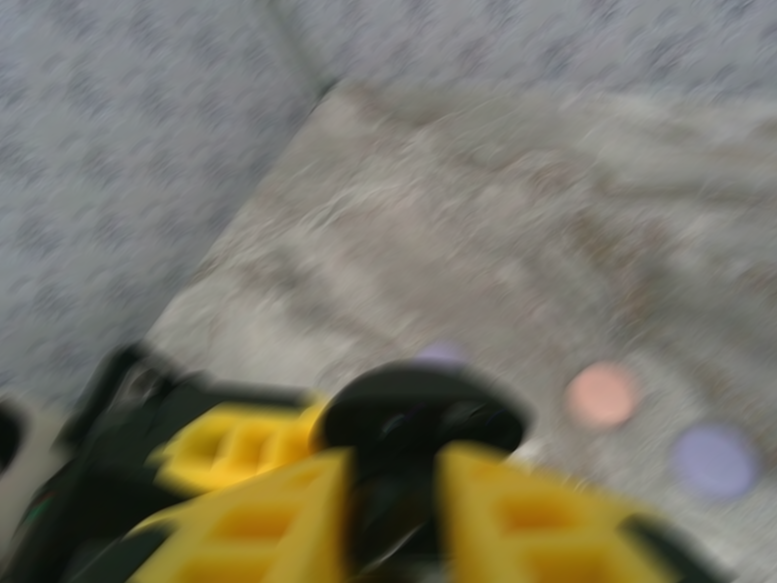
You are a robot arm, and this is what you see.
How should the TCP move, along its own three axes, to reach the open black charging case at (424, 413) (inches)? 0.2 in to the right, 0.2 in up, 0.4 in forward
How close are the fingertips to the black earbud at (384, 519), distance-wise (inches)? 0.4 in
